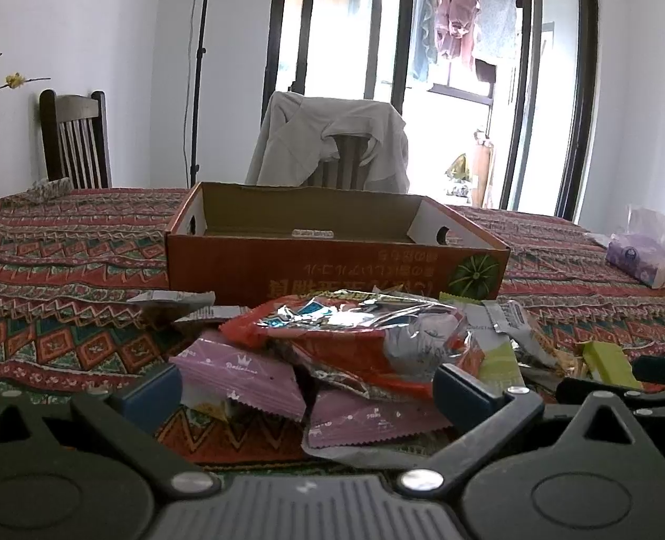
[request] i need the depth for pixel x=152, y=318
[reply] Depth: 31.2cm.
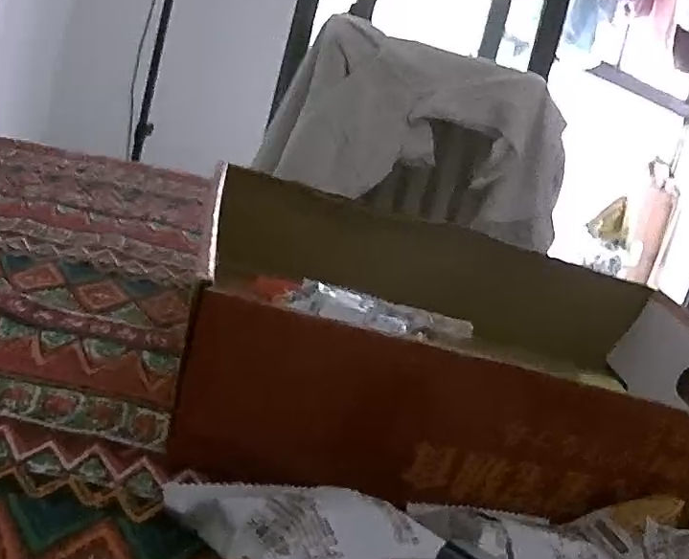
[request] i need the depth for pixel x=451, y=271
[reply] Depth: 47.8cm.
